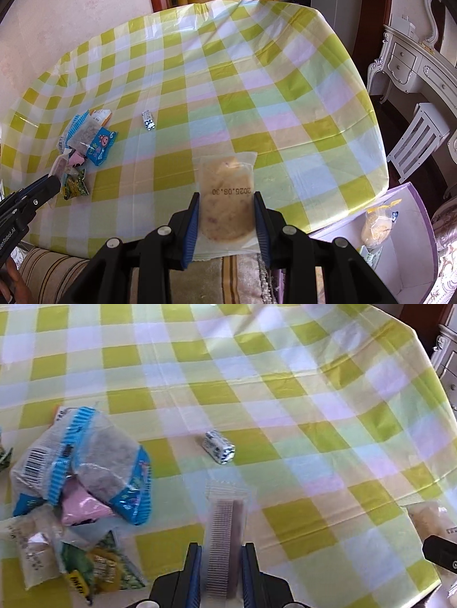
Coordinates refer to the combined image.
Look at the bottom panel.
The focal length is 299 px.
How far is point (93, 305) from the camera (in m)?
0.42
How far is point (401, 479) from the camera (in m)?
0.34
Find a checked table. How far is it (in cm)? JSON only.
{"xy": [269, 362], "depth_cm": 45.3}
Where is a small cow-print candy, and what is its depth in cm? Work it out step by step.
Location: (219, 447)
Opposite edges: (204, 434), (231, 460)
Span in the image = √((231 − 204)² + (460 − 434)²) = 37 px
Physical span ≈ 3.8 cm
Depth = focal length × physical span / span in the image = 299 × 3.8 / 37 = 30.7 cm
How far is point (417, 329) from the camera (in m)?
1.22
